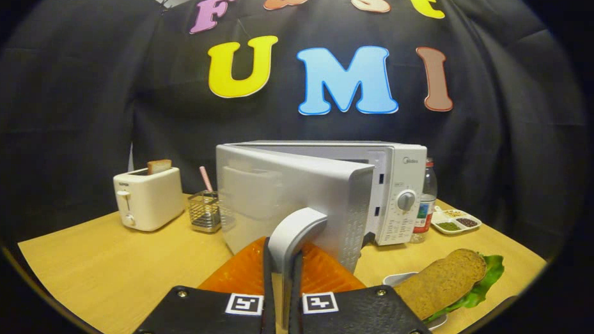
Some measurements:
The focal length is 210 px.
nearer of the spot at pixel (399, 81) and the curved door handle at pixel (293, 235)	the curved door handle at pixel (293, 235)
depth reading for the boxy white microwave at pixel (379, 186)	37.5 centimetres
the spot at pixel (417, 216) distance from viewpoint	37.9 centimetres
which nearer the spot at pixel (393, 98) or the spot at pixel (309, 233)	the spot at pixel (309, 233)
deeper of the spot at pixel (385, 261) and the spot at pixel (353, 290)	the spot at pixel (385, 261)
